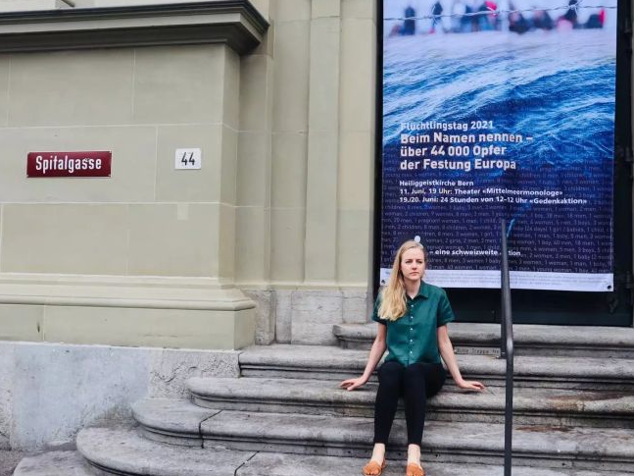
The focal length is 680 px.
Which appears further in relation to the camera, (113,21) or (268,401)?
(113,21)

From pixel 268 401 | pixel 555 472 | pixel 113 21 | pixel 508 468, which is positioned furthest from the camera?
pixel 113 21

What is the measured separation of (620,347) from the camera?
5.42 metres

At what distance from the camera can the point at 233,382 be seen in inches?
214

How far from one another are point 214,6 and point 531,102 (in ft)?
9.74

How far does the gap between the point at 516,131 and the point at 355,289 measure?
2.09 metres

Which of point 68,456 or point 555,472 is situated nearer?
point 555,472

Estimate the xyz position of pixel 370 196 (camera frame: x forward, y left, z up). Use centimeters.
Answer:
(633, -51, 39)

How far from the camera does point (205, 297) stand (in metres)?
5.82

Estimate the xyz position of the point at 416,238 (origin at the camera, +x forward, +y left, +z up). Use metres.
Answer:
(5.88, -0.88, -0.01)

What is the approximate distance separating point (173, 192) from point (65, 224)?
3.49 feet

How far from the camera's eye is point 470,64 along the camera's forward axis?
6.29 metres

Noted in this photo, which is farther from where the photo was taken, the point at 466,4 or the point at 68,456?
the point at 466,4

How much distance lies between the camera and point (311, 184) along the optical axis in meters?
6.36

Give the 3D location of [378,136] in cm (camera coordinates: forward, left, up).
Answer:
(662, -61, 99)

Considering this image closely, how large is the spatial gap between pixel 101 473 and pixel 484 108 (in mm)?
4385

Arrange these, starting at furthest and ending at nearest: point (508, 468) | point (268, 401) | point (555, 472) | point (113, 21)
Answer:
point (113, 21)
point (268, 401)
point (555, 472)
point (508, 468)

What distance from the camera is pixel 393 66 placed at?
255 inches

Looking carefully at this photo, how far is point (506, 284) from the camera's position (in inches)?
167

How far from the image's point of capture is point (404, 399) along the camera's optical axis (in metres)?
4.42

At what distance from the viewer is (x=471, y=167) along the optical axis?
621cm

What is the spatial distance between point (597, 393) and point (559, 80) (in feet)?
9.44

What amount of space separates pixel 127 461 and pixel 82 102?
334 cm
